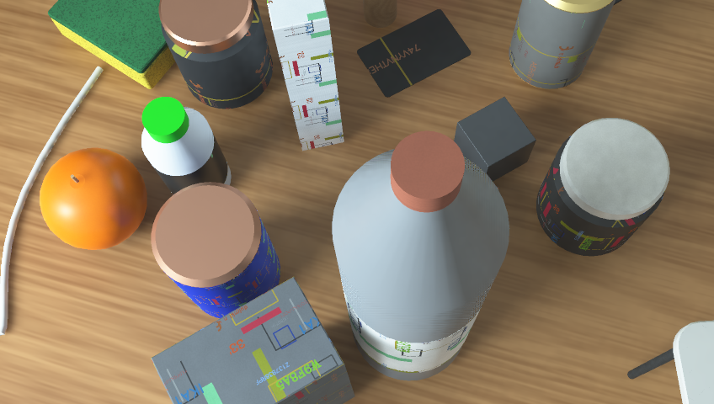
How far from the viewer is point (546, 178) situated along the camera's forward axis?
599mm

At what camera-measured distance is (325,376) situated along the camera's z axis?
0.454 metres

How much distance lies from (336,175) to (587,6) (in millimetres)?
234

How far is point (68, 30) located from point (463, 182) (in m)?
0.470

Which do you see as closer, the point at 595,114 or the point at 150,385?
the point at 150,385

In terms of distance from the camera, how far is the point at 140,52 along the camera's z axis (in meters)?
0.669

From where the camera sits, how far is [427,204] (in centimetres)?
32.4

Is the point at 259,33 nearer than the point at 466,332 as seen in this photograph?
No

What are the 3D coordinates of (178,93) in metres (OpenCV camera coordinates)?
(-0.155, -0.094, 0.692)

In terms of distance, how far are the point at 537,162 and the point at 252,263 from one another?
263 mm

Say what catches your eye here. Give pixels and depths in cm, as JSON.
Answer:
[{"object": "card", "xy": [413, 52], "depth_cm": 69.7}, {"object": "box", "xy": [258, 357], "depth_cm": 45.5}]

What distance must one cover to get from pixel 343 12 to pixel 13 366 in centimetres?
40.1

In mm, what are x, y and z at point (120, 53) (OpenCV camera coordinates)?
(-197, -124, 669)

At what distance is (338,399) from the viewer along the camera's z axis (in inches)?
22.09

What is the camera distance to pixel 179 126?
55.1 centimetres

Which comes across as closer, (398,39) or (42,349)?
(42,349)

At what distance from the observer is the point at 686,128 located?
66.3 cm

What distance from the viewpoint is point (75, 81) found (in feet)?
2.297
